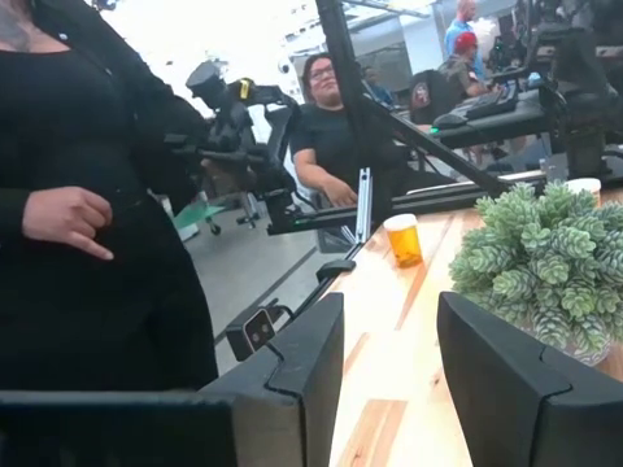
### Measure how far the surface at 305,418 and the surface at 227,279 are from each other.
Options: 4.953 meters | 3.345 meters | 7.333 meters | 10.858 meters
3.345 meters

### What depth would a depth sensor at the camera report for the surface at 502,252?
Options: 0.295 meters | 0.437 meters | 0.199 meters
0.295 meters

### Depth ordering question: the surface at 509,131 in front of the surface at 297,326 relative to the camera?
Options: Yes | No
No

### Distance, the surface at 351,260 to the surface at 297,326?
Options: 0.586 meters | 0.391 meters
0.586 meters

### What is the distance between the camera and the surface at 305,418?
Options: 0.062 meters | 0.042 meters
0.062 meters

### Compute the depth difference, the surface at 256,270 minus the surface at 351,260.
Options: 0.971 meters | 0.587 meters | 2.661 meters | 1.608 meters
2.661 meters

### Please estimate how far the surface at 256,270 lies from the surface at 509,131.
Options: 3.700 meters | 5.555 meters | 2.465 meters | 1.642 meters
2.465 meters

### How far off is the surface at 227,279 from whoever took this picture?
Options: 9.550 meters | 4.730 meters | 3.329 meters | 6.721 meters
3.329 meters

